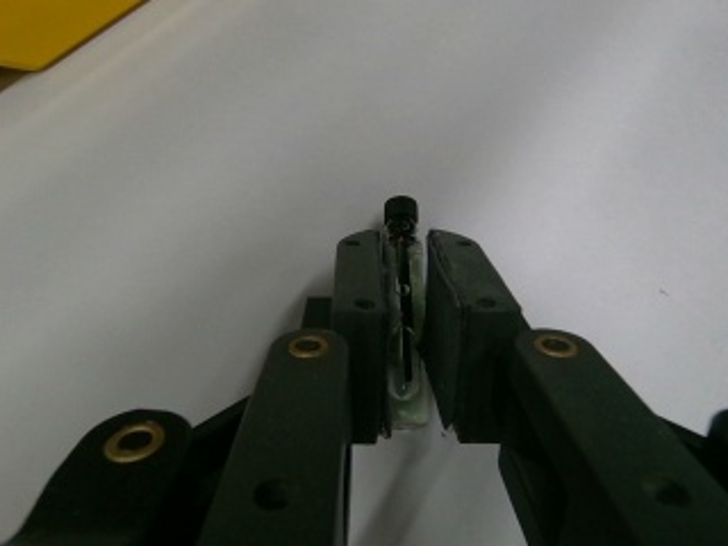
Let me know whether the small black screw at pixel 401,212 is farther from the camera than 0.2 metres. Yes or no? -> no
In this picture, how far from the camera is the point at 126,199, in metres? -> Estimated at 0.129 metres.
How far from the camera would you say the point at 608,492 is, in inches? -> About 1.9 inches from the camera.
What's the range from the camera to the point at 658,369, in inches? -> The point at 658,369 sits about 4.2 inches away.
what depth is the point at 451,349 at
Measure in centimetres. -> Roughly 8.1 centimetres.
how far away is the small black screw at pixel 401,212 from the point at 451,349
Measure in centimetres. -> Looks like 3.3 centimetres.
